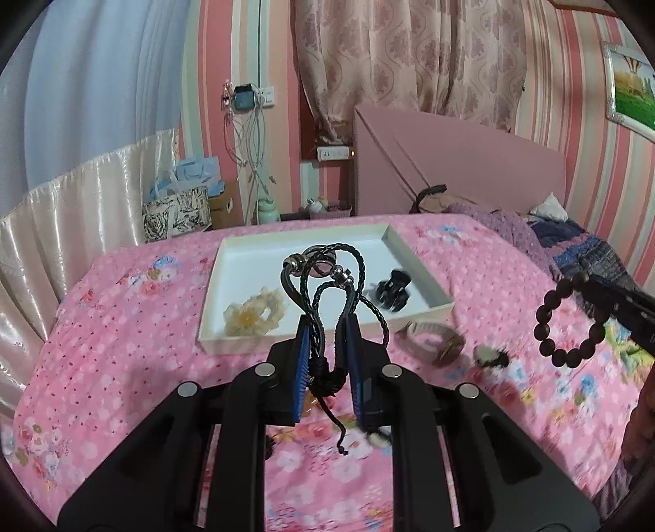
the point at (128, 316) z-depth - 29 cm
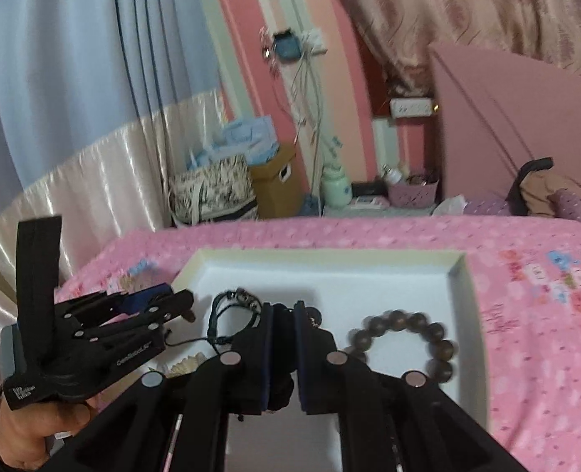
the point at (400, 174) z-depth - 84 cm
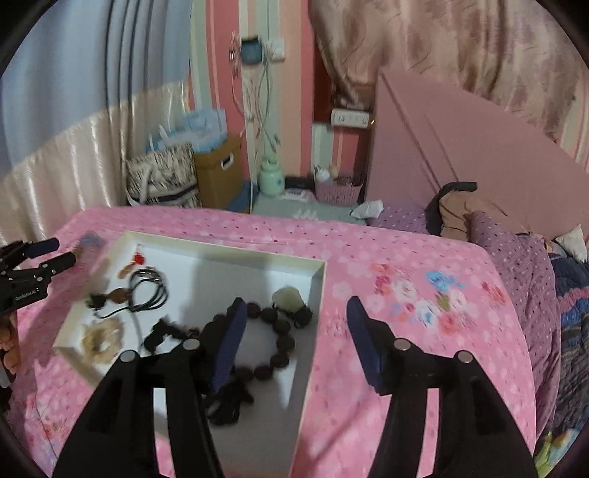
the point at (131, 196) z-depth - 61 cm
